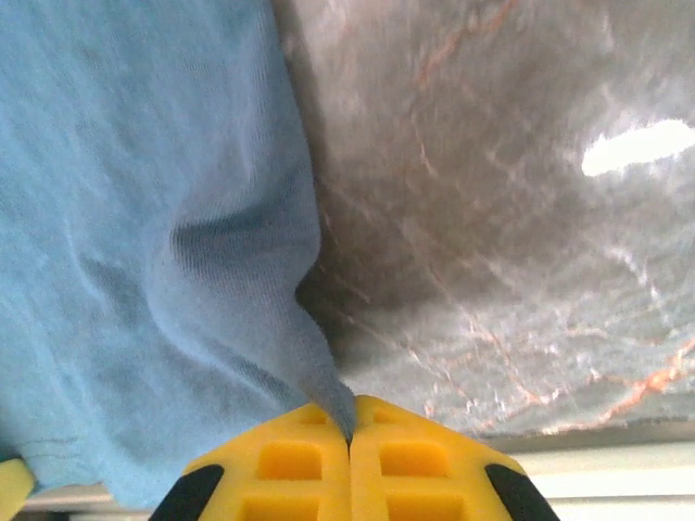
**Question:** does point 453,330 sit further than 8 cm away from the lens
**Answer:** yep

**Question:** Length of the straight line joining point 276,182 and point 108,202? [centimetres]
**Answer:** 6.0 cm

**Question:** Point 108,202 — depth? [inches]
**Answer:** 4.9 in

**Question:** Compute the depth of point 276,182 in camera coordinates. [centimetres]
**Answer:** 9.8 cm

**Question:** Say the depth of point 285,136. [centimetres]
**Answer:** 9.4 cm

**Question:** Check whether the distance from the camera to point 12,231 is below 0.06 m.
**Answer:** nope

